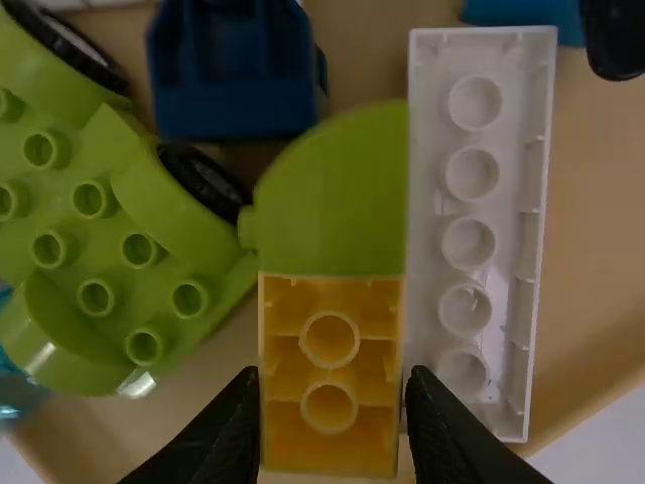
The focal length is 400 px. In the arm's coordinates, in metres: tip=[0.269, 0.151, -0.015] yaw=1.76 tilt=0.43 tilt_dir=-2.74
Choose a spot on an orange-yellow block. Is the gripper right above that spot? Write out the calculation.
Orange-yellow block: pixel (332, 378)
Where the gripper would land: (333, 388)
Gap right in the picture ≈ 0.002 m
Gap up in the picture ≈ 0.009 m
Picture right, in the arm's axes = (cos(yaw), sin(yaw)) = (cos(1.76), sin(1.76)) = (-0.188, 0.982)
Picture up, in the arm's axes = (-sin(yaw), cos(yaw)) = (-0.982, -0.188)
Move = gap right · picture right + gap up · picture up = 0.002 · (-0.188, 0.982) + 0.009 · (-0.982, -0.188) = (-0.009, 0.000) m
Goal = tip + move = (0.269, 0.151) + (-0.009, 0.000) = (0.260, 0.151) m
Distance to move = √((-0.009)² + 0.000²) = 0.009 m
Lined up (within 0.02 m)? 0.009 < 0.02, so yes
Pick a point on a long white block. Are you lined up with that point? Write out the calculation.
Long white block: pixel (469, 232)
Where the gripper would land: (333, 388)
Gap right in the picture ≈ 0.033 m
Gap up in the picture ≈ 0.038 m
Picture right, in the arm's axes = (cos(yaw), sin(yaw)) = (cos(1.76), sin(1.76)) = (-0.188, 0.982)
Picture up, in the arm's axes = (-sin(yaw), cos(yaw)) = (-0.982, -0.188)
Move = gap right · picture right + gap up · picture up = 0.033 · (-0.188, 0.982) + 0.038 · (-0.982, -0.188) = (-0.044, 0.025) m
Goal = tip + move = (0.269, 0.151) + (-0.044, 0.025) = (0.225, 0.176) m
Distance to move = √((-0.044)² + 0.025²) = 0.051 m
Lined up (within 0.02 m)? 0.051 ≥ 0.02, so no
